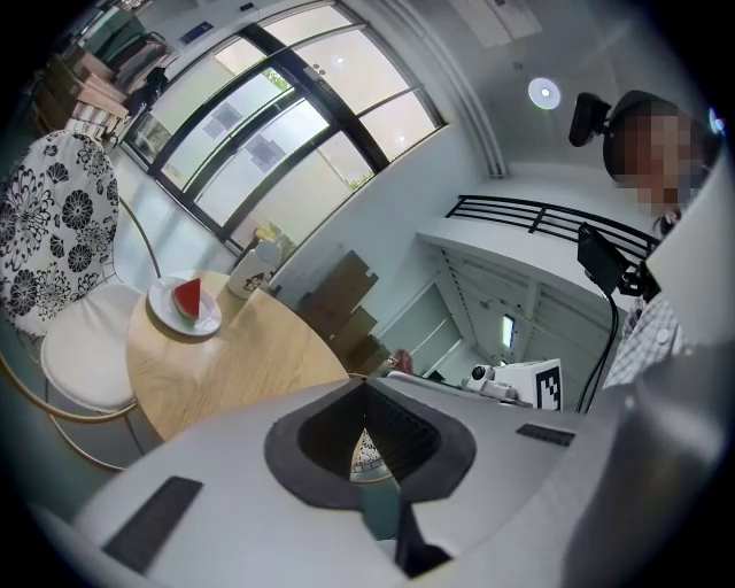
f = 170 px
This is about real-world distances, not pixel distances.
What's the length of the vector from the spot at pixel 485,261 to the spot at pixel 269,175? -> 3.35 m
which one closer to camera, the spot at pixel 239,330 or the spot at pixel 314,192? -> The spot at pixel 239,330
I want to know how far the spot at pixel 241,224 is from the spot at pixel 236,221. -> 0.10 m
How far back from the lens is the spot at pixel 269,175? -> 1.94 m
I'd like the distance from the camera to the spot at pixel 485,261. -> 2.30 m
What depth does the camera see the spot at pixel 241,224 at? -> 2.05 m
Find the real distance, not the image one, between the spot at pixel 314,192 and the spot at pixel 239,330. -> 2.53 m
